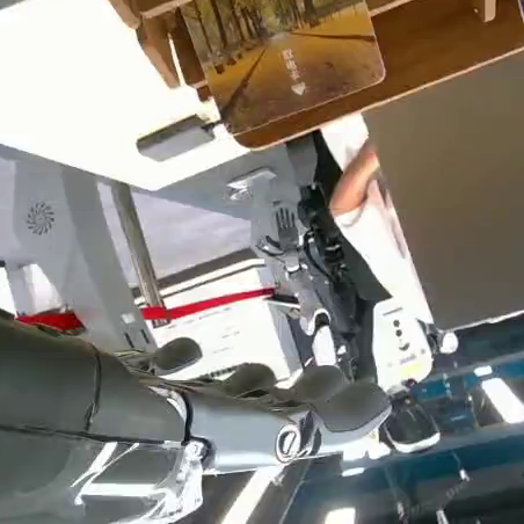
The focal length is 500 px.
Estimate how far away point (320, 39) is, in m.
0.156
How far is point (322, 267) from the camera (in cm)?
254.4
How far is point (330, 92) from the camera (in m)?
0.160
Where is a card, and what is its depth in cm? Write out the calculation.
Pixel: (282, 34)
Endpoints: (204, 71), (368, 10)
Size in pixels = √((368 - 204)² + (71 - 10)²) = 175 px
Real size ≈ 5.4 cm
Distance from the camera = focal length × real size / size in pixels = 500 × 5.4 / 175 = 15.4 cm
